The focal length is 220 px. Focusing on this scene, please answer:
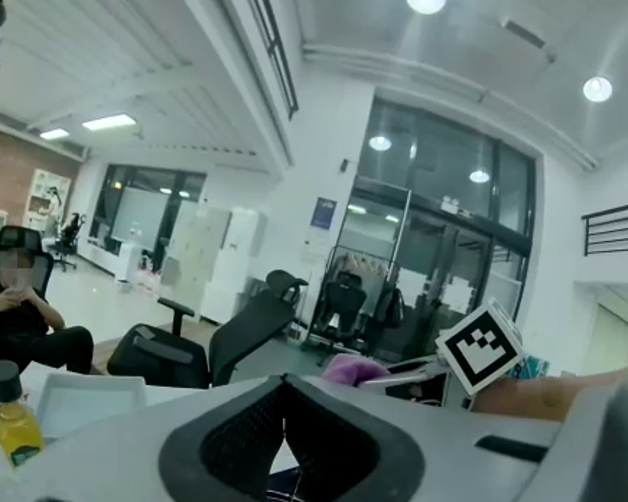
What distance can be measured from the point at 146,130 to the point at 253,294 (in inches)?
132.38

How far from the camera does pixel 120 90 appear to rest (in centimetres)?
161.1

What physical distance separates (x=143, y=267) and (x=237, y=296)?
247.7cm

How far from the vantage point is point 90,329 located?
1498mm

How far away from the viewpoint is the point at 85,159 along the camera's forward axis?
3608 mm

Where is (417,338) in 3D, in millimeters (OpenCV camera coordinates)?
(1684, 1350, 3234)

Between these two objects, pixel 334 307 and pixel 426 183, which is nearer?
pixel 334 307

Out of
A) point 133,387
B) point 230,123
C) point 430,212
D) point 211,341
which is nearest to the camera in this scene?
point 133,387

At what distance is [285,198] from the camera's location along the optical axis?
3.339m

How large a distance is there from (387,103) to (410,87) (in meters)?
0.511

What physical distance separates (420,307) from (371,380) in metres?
3.524

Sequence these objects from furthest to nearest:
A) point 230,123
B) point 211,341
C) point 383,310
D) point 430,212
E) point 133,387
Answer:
point 430,212 > point 383,310 > point 230,123 > point 211,341 > point 133,387

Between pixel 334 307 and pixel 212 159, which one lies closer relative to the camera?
pixel 334 307

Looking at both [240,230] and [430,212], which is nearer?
[240,230]

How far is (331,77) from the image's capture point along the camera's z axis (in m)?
3.530

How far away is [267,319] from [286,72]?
3326mm

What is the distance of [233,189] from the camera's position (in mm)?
3398

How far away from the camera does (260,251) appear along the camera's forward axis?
3.252 m

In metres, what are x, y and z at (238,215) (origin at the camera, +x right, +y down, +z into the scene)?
(-1.068, -0.526, 3.017)

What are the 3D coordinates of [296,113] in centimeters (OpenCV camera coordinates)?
(-23.6, -239.3, 348.9)

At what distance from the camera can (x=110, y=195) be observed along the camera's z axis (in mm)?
3654

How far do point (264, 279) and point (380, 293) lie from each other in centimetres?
175.8

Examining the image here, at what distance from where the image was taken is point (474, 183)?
3486mm
